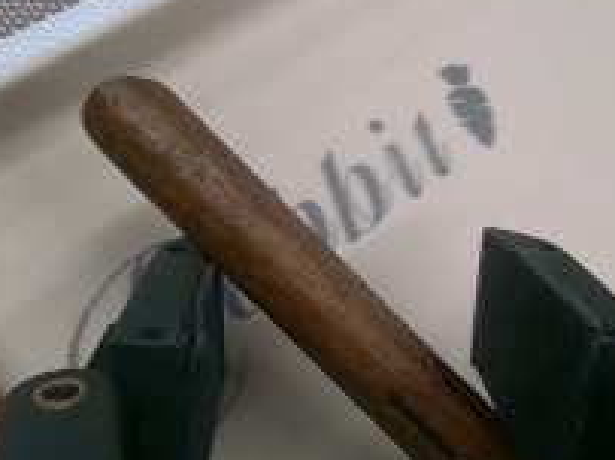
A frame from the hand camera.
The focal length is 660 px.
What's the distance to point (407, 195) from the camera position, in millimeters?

128mm

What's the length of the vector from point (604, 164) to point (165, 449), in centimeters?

11.0cm

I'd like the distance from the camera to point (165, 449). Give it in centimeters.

6.9cm

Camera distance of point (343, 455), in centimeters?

10.6cm

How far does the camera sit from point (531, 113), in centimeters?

14.1cm

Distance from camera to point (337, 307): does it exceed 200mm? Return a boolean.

false

